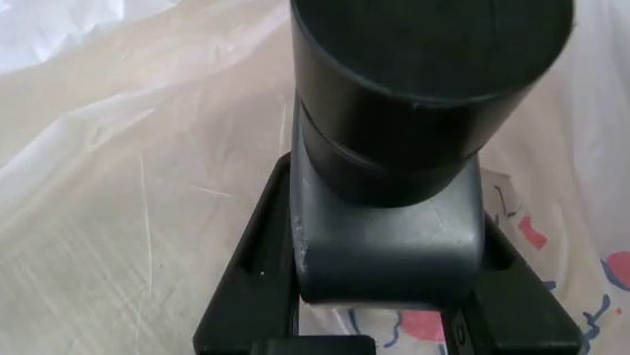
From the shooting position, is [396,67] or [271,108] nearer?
[396,67]

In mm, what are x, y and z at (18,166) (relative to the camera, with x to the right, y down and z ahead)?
(-118, -4, 147)

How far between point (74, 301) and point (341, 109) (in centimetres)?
17.0

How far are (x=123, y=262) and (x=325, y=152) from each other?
14.3 cm

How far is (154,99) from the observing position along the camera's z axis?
16.7 centimetres

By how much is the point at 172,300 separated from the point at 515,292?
141mm

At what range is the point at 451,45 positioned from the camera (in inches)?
1.72

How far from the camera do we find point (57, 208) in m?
0.166

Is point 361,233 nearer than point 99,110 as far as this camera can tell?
Yes

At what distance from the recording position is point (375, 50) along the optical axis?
4.4cm

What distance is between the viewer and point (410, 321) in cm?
16.0

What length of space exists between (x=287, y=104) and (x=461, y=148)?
145 millimetres

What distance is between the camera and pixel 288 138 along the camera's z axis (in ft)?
0.616

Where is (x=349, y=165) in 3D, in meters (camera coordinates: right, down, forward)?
(0.006, -0.002, 0.060)

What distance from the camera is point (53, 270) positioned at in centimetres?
16.4

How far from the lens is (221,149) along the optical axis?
182mm

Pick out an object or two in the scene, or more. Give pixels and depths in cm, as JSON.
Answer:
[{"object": "dark cylindrical container", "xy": [417, 81], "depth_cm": 4.2}]

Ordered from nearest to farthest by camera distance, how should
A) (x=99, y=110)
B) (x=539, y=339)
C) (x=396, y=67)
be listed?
(x=396, y=67) → (x=539, y=339) → (x=99, y=110)
